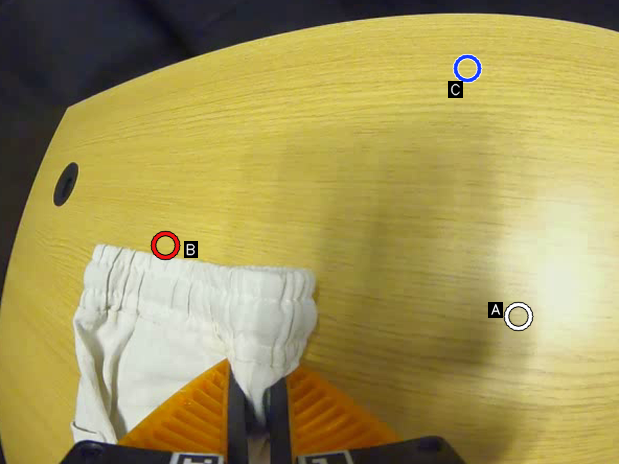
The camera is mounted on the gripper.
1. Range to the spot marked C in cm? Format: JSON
{"value_cm": 16}
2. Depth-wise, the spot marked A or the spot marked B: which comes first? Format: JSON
{"value": "spot marked A"}
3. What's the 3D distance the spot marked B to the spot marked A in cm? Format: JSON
{"value_cm": 21}
